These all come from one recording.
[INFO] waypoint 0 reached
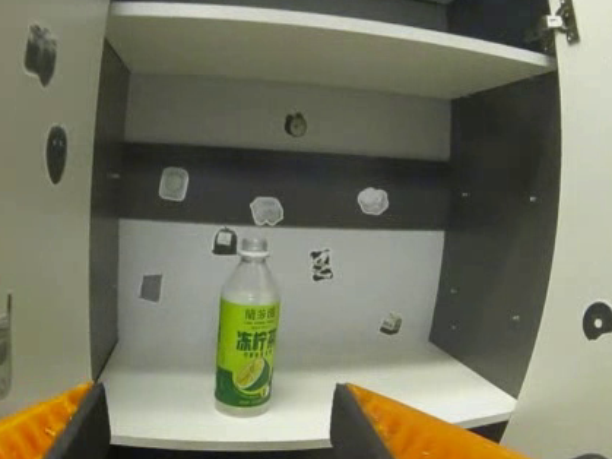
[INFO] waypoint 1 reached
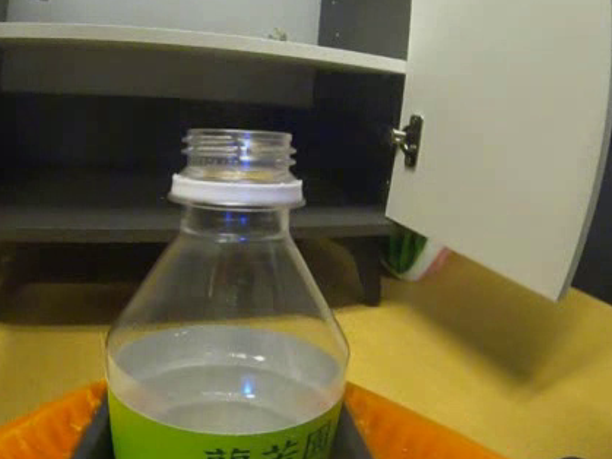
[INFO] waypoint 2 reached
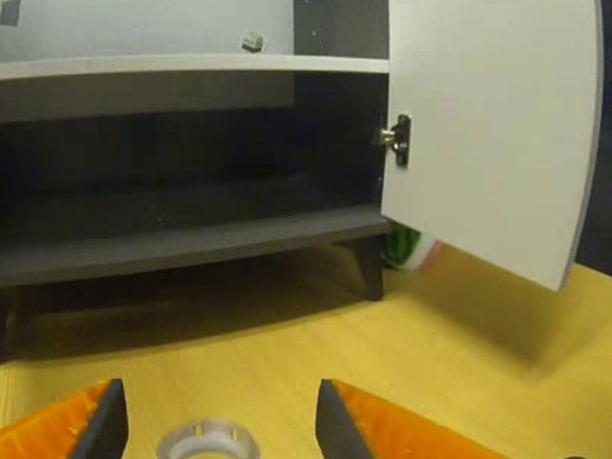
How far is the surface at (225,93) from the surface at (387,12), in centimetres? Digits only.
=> 28.7
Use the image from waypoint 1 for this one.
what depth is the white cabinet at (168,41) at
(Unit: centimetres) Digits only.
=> 36.1
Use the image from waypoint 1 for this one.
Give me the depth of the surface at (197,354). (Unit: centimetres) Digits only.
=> 9.9
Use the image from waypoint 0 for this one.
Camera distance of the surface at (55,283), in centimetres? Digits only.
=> 26.1
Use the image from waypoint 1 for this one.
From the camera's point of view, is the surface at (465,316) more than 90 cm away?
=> No.
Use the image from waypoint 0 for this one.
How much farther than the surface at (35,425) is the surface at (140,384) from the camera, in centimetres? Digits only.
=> 38.9
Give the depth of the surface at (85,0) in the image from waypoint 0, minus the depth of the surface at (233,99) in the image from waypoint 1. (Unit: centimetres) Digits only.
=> -40.0
